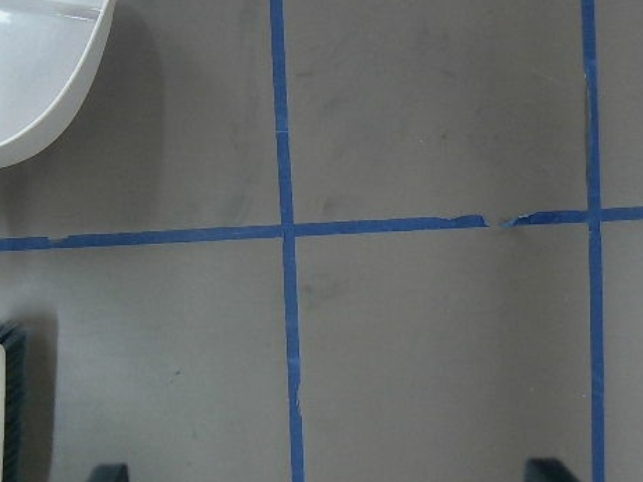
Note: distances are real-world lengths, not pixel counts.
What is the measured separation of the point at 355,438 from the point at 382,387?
0.045 meters

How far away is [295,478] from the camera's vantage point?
1.685 feet

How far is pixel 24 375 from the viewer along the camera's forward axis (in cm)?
50.0

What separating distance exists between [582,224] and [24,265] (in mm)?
437

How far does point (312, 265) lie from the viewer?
1.652 ft

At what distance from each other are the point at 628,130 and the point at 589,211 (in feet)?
0.222

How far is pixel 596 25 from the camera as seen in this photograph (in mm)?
499

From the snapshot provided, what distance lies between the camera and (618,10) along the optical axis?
0.499 metres

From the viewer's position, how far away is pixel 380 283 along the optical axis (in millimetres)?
506

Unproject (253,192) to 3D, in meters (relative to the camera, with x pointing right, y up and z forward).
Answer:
(-0.053, 0.037, 0.498)

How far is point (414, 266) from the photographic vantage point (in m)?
0.506

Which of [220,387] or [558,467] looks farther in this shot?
[220,387]

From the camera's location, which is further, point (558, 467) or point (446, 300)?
point (446, 300)

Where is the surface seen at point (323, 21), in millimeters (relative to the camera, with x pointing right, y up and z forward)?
(1, 168, 492)

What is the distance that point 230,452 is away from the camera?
0.511 metres

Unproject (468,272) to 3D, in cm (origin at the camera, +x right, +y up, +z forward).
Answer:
(11.4, -2.4, 50.8)

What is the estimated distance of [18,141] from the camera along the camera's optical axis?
16.88 inches

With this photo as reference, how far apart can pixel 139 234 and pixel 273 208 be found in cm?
10.7

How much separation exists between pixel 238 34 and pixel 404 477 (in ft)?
1.215

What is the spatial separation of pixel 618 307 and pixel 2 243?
485 millimetres
